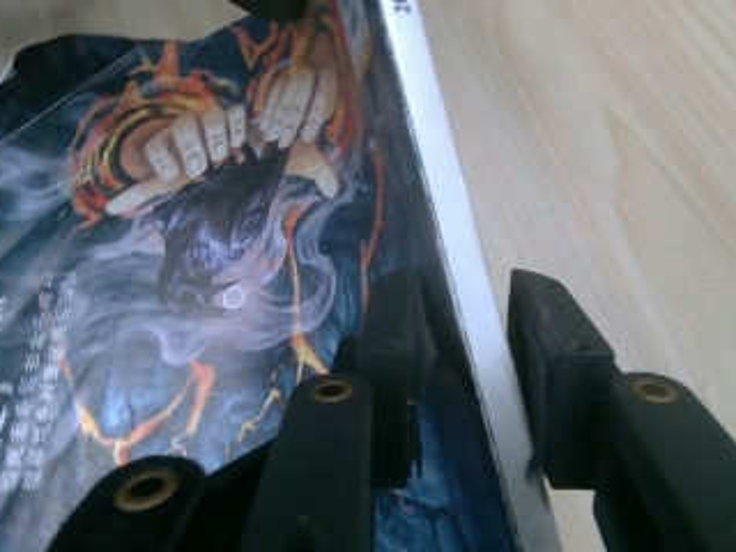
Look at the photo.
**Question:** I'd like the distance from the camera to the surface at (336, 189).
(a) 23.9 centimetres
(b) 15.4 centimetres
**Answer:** (b) 15.4 centimetres

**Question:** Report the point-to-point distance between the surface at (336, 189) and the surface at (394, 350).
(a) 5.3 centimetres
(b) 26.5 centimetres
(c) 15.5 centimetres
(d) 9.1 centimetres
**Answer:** (d) 9.1 centimetres

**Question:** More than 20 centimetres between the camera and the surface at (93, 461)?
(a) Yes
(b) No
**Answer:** (b) No

